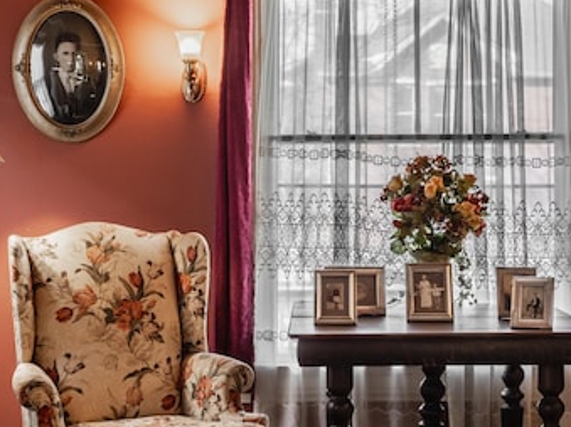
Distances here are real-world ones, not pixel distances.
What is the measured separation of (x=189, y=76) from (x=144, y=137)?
336mm

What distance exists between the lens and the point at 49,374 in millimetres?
3937

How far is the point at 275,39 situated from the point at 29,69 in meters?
1.06

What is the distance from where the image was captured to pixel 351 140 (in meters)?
4.78

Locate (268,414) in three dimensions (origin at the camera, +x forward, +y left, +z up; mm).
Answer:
(4756, 72, -868)

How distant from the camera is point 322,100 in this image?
479 cm

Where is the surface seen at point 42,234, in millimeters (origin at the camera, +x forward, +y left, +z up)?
(4810, 1048, -91)

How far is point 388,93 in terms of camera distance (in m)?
4.78

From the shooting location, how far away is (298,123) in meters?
4.80

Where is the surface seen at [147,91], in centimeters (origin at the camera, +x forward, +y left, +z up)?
(479, 60, 53)

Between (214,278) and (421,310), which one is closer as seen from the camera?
(421,310)

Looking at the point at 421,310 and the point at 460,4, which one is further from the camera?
the point at 460,4

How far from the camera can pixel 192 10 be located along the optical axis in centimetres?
479

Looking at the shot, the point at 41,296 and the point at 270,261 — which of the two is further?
the point at 270,261

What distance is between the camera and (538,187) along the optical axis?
4.75 metres

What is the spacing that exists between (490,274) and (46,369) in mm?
1923

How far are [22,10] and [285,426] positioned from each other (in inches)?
83.4

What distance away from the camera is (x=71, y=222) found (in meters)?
4.81

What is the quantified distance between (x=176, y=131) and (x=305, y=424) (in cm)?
138

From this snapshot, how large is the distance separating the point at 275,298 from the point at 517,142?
1.25 meters

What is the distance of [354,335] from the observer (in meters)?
3.69
